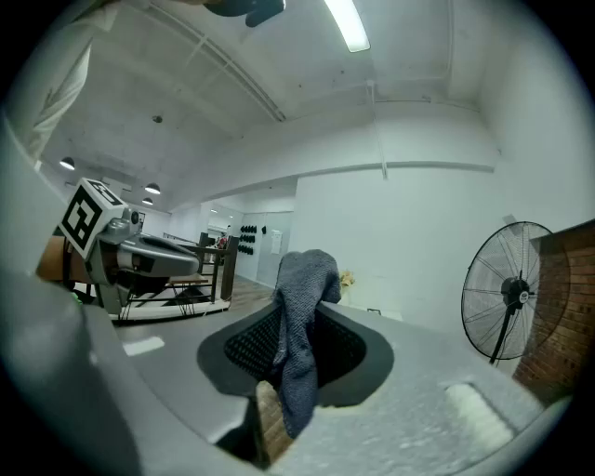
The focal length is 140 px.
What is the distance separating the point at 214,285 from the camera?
206.0cm

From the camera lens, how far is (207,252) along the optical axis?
191.7 centimetres

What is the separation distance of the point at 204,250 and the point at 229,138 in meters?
2.826

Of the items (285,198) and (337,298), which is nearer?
(337,298)

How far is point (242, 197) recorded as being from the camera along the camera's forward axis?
5050mm

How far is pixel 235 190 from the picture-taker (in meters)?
2.496

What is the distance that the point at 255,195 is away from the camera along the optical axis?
481.3 centimetres

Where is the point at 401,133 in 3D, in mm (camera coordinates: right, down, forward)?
(1118, -1084, 1116)

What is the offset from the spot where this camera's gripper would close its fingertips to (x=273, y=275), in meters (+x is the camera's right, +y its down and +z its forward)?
(-0.708, 1.213, 4.000)

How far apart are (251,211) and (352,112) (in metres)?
4.461

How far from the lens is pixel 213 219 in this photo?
15.273 ft

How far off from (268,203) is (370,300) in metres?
4.205

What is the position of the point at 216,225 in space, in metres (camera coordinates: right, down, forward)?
(-2.987, -0.306, 4.737)

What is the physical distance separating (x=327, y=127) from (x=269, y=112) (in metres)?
1.192

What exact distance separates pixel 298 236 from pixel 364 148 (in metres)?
1.243

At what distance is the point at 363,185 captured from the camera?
1.317 metres

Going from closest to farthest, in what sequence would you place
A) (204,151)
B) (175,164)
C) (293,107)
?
(293,107) → (204,151) → (175,164)

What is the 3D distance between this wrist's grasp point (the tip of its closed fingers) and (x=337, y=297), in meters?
0.040

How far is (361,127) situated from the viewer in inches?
54.19

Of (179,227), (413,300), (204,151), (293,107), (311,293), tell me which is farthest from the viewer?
(179,227)

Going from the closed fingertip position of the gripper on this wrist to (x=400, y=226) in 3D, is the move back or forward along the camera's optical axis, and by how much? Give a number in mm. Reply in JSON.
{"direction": "forward", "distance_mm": 977}

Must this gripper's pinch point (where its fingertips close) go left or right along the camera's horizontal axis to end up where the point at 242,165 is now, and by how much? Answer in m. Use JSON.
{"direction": "left", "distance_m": 1.061}

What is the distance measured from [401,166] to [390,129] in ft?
1.617

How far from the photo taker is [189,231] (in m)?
4.112

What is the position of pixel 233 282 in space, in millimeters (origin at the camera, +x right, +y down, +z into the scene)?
(-1916, 1459, 3894)

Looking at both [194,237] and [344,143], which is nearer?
[344,143]

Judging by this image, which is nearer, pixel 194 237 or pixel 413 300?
pixel 413 300
